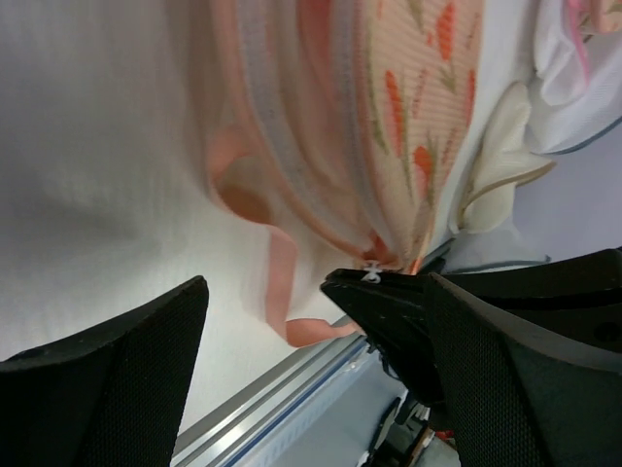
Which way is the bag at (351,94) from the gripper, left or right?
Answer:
Right.
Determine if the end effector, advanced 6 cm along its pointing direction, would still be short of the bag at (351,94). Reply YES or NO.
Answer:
NO.
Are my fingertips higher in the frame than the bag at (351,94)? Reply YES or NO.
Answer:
NO.
